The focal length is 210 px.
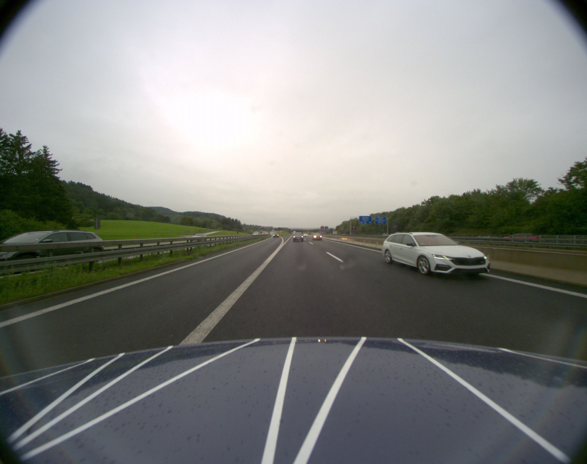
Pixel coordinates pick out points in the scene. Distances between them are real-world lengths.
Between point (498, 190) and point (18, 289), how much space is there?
2772 inches

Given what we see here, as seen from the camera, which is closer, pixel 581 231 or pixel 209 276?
pixel 209 276

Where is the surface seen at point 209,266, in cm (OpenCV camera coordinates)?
(-446, 169, 1076)

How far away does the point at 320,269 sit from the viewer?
9351mm

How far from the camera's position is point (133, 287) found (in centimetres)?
675

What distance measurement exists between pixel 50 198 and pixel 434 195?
102224 millimetres

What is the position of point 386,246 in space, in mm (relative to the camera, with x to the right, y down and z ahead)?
(4378, 569, 9855)

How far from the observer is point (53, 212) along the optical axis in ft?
125

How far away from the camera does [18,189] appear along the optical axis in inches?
1472

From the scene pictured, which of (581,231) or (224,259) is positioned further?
(581,231)

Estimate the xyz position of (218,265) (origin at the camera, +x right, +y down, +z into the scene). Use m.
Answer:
(-4.09, 1.66, 11.06)

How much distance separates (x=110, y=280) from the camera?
7.43 meters

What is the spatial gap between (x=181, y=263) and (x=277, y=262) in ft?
18.3

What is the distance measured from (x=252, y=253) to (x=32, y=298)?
11.9 m

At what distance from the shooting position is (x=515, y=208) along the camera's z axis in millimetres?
42903

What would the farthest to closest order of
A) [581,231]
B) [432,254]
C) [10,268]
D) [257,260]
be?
[581,231] > [257,260] > [432,254] > [10,268]

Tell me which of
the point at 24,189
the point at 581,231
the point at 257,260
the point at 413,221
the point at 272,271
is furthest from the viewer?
the point at 413,221

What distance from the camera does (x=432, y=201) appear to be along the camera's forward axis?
7148cm

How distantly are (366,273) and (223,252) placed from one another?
555 inches

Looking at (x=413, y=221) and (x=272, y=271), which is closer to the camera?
(x=272, y=271)

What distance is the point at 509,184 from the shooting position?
46.7m

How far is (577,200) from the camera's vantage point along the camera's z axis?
1278 inches

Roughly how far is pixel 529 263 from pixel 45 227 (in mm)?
34589
